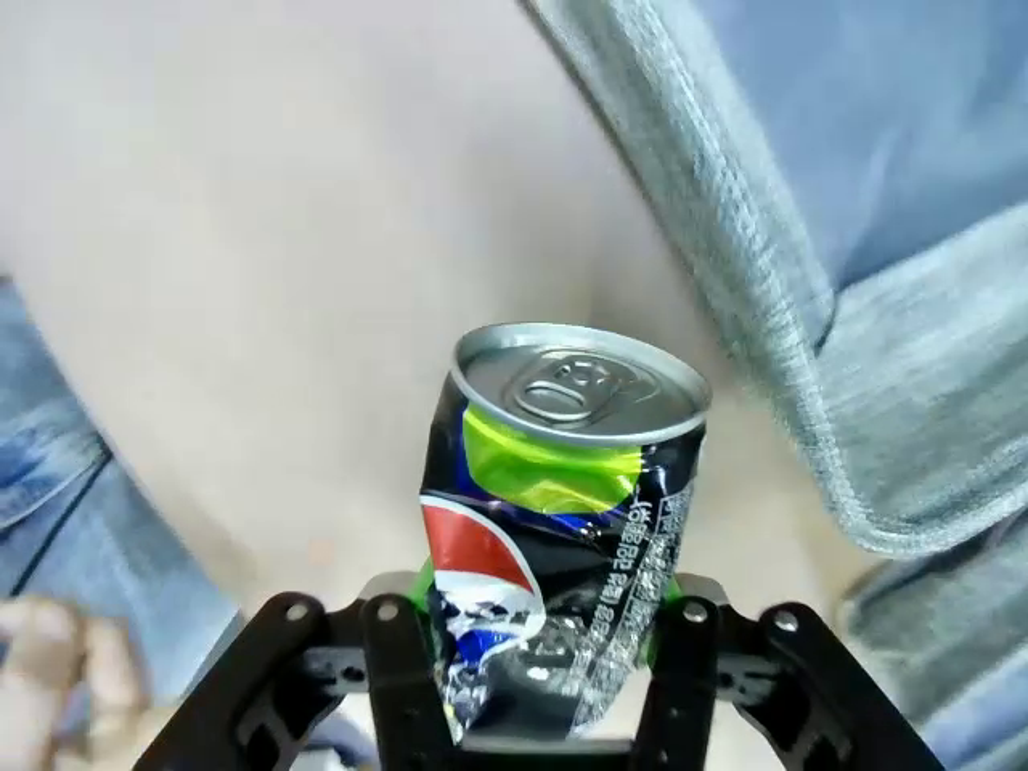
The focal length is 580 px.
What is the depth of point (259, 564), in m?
0.238
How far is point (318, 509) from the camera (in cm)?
22.1
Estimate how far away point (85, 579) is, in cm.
25.8
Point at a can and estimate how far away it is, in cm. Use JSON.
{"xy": [566, 437], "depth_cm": 9.8}
